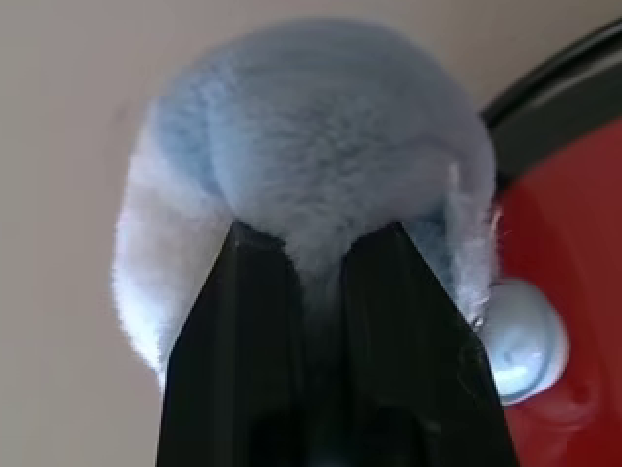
How far is the soft grey-blue pouch seen at (312, 154) from me, looking through this camera, in inches? Reply in plain English. -> The camera sees the soft grey-blue pouch seen at (312, 154) at a depth of 4.6 inches.
what is distance of the spot at pixel (360, 244) to the camera
(Unit: inches) Reply in plain English. -> The depth of the spot at pixel (360, 244) is 4.4 inches.
nearer the camera? the spot at pixel (85, 360) or the spot at pixel (401, 318)
Reply in plain English. -> Of the spot at pixel (85, 360) and the spot at pixel (401, 318), nearest the camera position is the spot at pixel (401, 318).
How far back from the lens is the spot at pixel (424, 210), in inches? Reply in plain English. -> The range from the camera to the spot at pixel (424, 210) is 4.7 inches.
Of the spot at pixel (338, 36) and the spot at pixel (403, 20), is the latter farther from the camera? True or false? -> true
How far away from the viewer does the spot at pixel (152, 201) sit, in inches? Reply in plain English. -> The spot at pixel (152, 201) lies at roughly 5.0 inches from the camera.
The soft grey-blue pouch seen at (312, 154) and the spot at pixel (424, 210): distance, in inches? Reply in plain English. -> The soft grey-blue pouch seen at (312, 154) and the spot at pixel (424, 210) are 0.8 inches apart.
